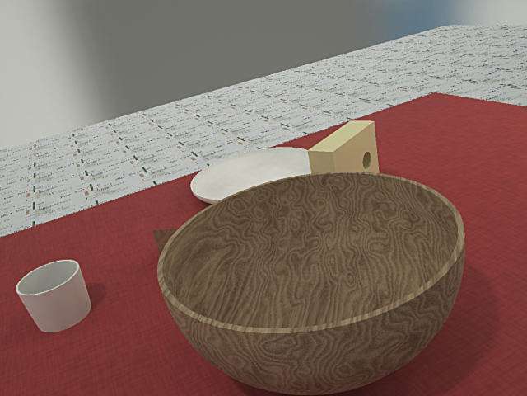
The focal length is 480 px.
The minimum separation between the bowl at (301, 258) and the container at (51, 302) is 10.8 cm.
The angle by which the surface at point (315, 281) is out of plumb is 56°.
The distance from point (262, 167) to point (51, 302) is 30.7 cm.
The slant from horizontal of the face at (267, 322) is 34°.
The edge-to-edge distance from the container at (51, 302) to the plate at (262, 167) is 15.7 cm.
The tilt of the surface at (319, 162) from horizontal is 90°.
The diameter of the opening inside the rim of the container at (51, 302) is 4.4 cm.
